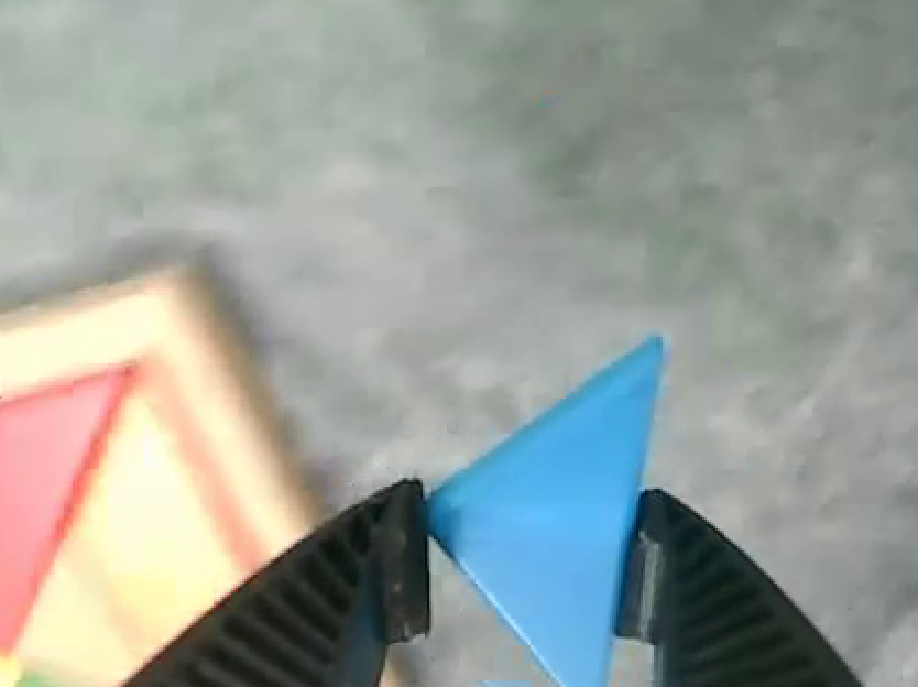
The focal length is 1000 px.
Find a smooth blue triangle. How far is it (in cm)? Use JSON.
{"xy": [553, 496], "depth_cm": 12.0}
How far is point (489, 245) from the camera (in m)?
0.149
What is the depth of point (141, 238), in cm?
15.1
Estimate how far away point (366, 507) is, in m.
0.117
